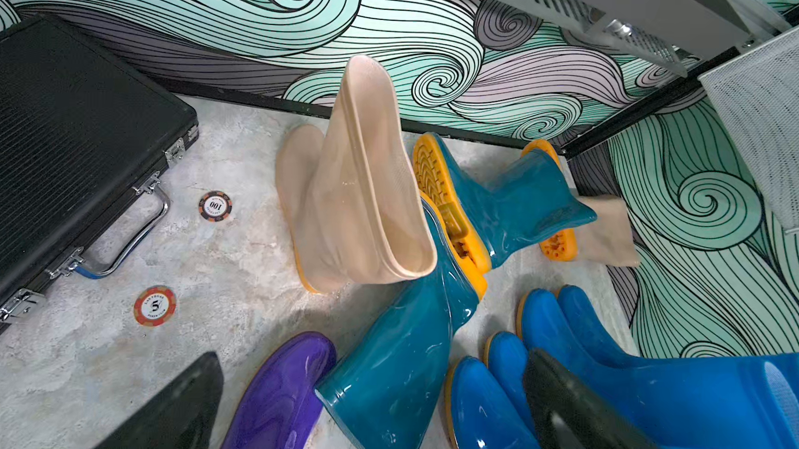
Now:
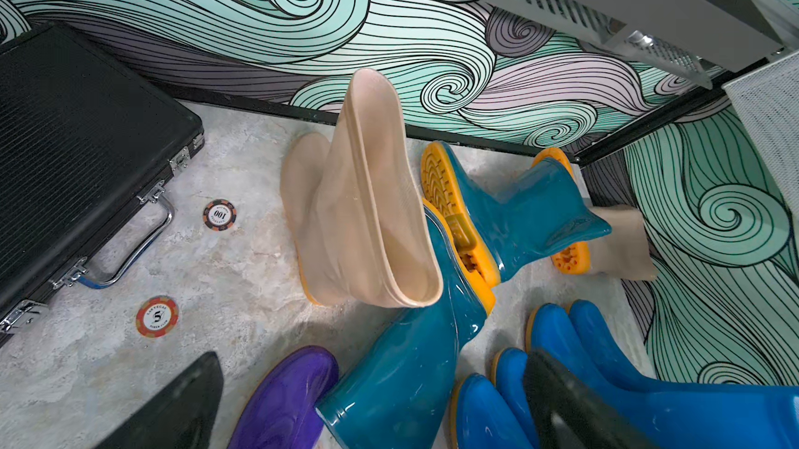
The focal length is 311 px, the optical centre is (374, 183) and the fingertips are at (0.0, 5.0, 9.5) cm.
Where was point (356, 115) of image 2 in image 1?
[353, 101]
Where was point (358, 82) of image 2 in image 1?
[353, 69]
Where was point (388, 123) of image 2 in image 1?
[383, 109]
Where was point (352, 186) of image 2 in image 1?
[349, 171]
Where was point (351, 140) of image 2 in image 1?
[348, 126]
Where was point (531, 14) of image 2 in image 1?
[521, 4]
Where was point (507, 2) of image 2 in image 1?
out of view
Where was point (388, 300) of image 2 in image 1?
[386, 276]
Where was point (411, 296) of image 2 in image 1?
[408, 267]
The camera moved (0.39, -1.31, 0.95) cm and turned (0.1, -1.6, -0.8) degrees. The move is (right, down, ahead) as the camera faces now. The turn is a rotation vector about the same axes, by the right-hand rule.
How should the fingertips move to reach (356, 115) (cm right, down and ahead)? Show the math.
Match in image 1: (353, 101)
Lens distortion: small, but non-square pixels can throw off triangulation
Estimated depth ~ 22.1 cm
Right of the camera ~ -1.2 cm
Down from the camera ~ -4.5 cm
Offset = (right, down, depth) - fingertips = (-1.2, -4.5, 22.1) - (0.0, 5.0, 9.5) = (-1.2, -9.5, 12.6) cm
Would the fingertips close on that exact spot? no
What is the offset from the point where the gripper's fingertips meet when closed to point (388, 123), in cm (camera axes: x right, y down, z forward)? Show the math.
Match in image 1: (383, 109)
Lens distortion: small
Corrected for the turn = (383, 109) rotated by (-0.1, 1.6, 0.8) degrees = (393, 110)
Parallax in y = 110 - 123 = -13 px
Pixels from centre = 110 - 183 = -73 px
Depth = (focal length * move down - pixels from centre * move ahead) / parallax = (311 * (-1.31) - (-73) * 0.95) / (-13) = (-407.41 - (-69.35)) / (-13) = -338.06 / (-13) = 26.0 cm
Right of the camera ~ 1.2 cm
Down from the camera ~ -4.7 cm
Offset = (right, down, depth) - fingertips = (1.2, -4.7, 26.0) - (0.0, 5.0, 9.5) = (1.2, -9.7, 16.5) cm
Would the fingertips close on that exact spot? no
